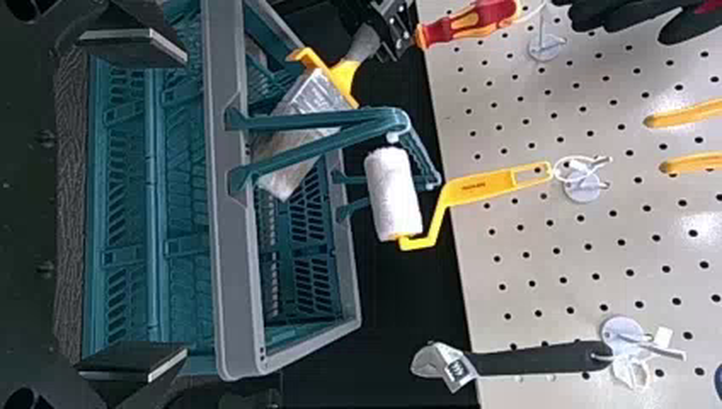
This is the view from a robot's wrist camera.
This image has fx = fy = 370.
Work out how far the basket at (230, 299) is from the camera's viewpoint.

The camera is 23.0 centimeters from the basket at (230, 299).

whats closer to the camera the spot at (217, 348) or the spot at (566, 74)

The spot at (217, 348), I think.

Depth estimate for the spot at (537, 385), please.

Estimated at 34.7 centimeters.

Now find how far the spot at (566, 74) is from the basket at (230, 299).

About 40.5 centimeters.

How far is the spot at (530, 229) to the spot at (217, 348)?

I'd say 31.0 centimeters.

